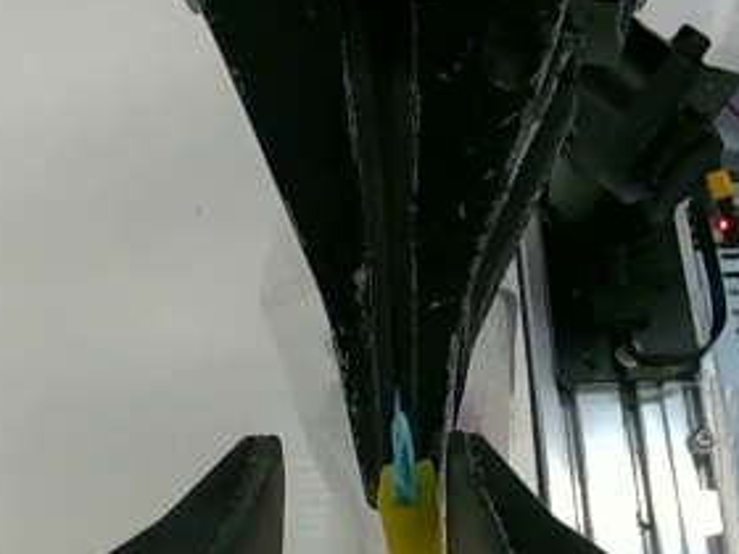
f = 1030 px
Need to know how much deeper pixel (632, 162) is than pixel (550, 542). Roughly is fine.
32 cm
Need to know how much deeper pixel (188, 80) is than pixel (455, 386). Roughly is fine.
45 cm
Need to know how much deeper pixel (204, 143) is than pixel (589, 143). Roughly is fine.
15 cm
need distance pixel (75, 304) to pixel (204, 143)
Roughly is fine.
12 cm
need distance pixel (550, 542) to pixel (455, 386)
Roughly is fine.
6 cm
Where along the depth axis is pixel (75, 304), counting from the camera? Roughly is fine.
53 cm
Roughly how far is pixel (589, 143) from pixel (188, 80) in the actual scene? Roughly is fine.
27 cm
